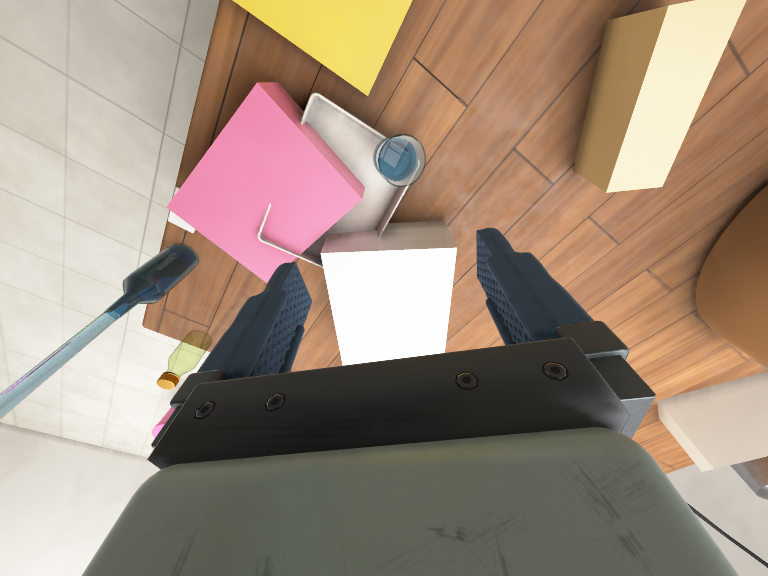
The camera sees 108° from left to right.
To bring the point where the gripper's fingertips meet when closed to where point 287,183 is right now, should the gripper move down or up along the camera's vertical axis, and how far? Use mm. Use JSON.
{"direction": "up", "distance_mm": 169}

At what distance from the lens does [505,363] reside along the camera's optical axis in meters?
0.061

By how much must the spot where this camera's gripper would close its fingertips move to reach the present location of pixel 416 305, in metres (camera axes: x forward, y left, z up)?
(0.433, -0.066, -0.047)

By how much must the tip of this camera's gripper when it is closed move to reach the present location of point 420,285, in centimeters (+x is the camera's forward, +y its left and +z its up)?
(40.4, -7.1, -0.6)

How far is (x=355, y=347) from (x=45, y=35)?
165.0cm

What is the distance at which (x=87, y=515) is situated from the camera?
2.475 meters

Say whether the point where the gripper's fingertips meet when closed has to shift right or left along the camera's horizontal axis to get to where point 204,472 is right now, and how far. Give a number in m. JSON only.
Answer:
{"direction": "left", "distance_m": 0.036}

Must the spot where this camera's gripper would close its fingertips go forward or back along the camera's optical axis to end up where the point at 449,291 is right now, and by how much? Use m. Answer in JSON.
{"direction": "forward", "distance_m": 0.413}

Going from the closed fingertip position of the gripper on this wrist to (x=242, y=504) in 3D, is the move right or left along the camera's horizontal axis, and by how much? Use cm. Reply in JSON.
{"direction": "left", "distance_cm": 2.6}

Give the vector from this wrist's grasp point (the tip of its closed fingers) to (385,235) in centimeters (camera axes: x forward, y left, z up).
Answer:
(41.3, -0.1, 9.6)

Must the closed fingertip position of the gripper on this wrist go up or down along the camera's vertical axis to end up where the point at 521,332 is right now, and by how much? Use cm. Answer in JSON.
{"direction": "down", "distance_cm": 2.6}

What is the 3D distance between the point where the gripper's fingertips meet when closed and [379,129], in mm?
458

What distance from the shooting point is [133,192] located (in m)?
1.369

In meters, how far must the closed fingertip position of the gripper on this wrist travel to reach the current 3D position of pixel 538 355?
0.101

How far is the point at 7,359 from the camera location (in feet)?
6.779

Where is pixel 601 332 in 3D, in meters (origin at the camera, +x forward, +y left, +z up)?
(0.073, -0.056, -0.012)

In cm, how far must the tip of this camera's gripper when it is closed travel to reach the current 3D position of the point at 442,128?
47.0

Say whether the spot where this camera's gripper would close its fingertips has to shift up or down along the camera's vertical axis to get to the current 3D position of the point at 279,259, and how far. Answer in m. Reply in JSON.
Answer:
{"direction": "up", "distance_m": 0.047}

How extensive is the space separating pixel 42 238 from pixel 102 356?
37.92 inches

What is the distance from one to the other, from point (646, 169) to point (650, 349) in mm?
690
